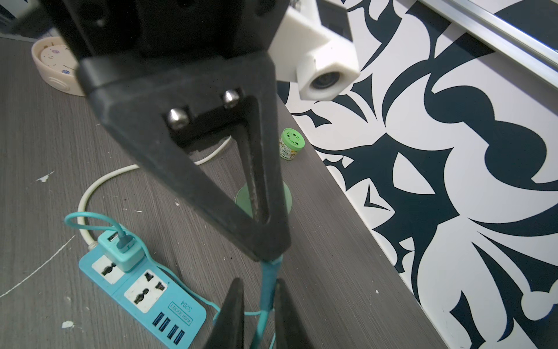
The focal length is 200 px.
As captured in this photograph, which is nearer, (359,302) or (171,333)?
(171,333)

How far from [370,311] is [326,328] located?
4.57 inches

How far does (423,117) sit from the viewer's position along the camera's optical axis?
439 mm

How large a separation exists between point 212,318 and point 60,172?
30.3 cm

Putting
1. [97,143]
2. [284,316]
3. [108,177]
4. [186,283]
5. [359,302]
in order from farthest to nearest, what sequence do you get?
[359,302]
[97,143]
[108,177]
[186,283]
[284,316]

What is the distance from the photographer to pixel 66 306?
22.2 cm

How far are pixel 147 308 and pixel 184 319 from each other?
1.73 inches

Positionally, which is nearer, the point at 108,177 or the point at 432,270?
the point at 108,177

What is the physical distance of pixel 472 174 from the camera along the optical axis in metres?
0.394

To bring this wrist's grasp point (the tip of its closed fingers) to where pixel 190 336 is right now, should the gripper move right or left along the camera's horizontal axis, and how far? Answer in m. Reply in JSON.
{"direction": "left", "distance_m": 0.093}

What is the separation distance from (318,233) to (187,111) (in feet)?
1.397

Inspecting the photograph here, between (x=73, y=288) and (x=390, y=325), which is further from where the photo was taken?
(x=390, y=325)

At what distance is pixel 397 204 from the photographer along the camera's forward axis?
50.7 centimetres

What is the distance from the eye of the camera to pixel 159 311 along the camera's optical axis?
0.231 m

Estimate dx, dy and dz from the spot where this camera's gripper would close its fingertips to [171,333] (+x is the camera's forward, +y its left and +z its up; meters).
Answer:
(0.130, 0.112, -0.118)

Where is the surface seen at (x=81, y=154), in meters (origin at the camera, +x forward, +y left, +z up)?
(0.320, 0.306, 0.033)

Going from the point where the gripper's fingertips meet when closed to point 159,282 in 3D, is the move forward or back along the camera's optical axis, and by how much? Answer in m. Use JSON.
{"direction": "forward", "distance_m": 0.150}

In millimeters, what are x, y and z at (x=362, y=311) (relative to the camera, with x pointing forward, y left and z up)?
(380, -183, -246)

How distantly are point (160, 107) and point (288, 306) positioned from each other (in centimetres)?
7.9

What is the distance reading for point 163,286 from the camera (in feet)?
0.804

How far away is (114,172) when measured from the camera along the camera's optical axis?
320 mm

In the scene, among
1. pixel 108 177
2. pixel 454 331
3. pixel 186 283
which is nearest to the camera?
pixel 186 283

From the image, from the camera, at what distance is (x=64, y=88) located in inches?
14.08

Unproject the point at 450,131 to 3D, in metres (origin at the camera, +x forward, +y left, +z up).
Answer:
(0.407, -0.381, 0.087)

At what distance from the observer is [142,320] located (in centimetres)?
22.0

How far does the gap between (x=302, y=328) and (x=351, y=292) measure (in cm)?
40.0

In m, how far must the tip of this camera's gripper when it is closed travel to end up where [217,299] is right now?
0.238
